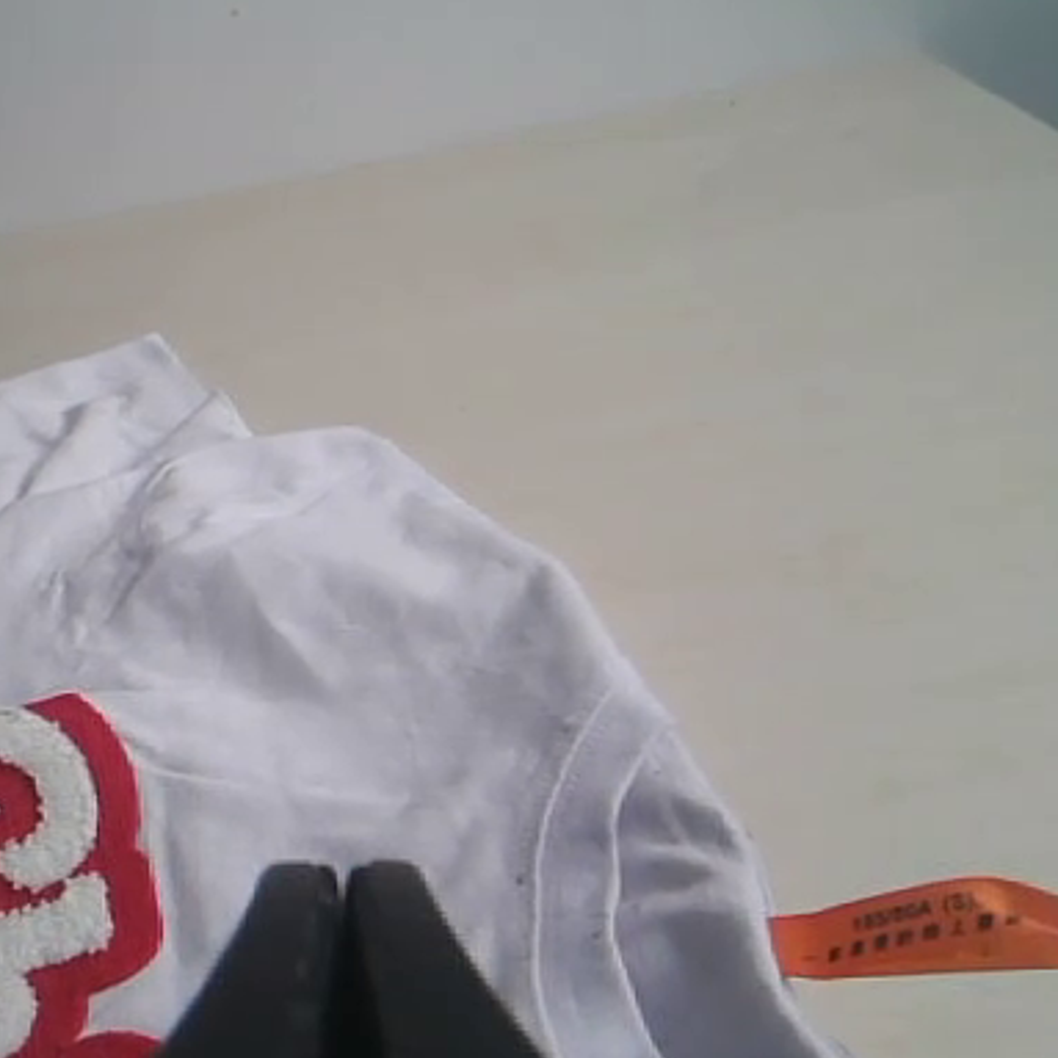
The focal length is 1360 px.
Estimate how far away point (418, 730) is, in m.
0.341
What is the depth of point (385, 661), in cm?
36.1
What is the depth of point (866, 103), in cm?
64.0
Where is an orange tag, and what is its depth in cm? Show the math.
Pixel: (959, 926)
Endpoints: (924, 884), (928, 973)
Span in pixels = sqrt((928 - 924)^2 + (973 - 884)^2) = 89 px
Actual span ≈ 1.9 cm
Depth = focal length * actual span / span in pixels = 1360 * 1.9 / 89 = 29.0 cm
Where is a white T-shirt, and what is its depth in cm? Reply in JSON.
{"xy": [145, 653], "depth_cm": 38.8}
